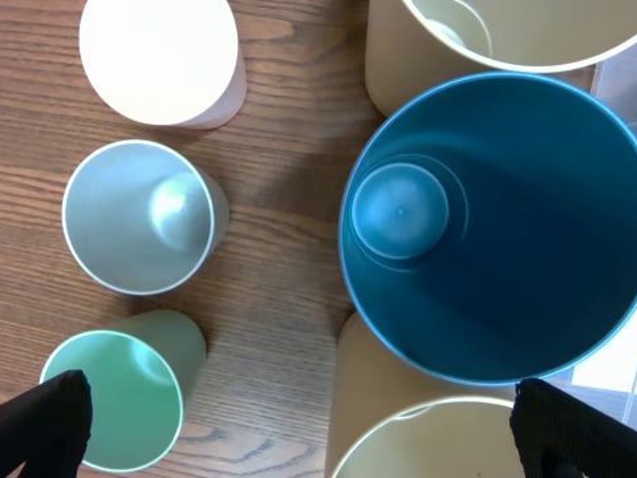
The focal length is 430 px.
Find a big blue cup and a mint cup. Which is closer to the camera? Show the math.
Big blue cup: pixel (499, 221), depth ≈ 21.4 cm
Mint cup: pixel (140, 357), depth ≈ 30.4 cm
Depths: 21.4 < 30.4
Closer to the camera: big blue cup
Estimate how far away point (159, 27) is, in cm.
20.2
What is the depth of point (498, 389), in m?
0.13
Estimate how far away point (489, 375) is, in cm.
12.8
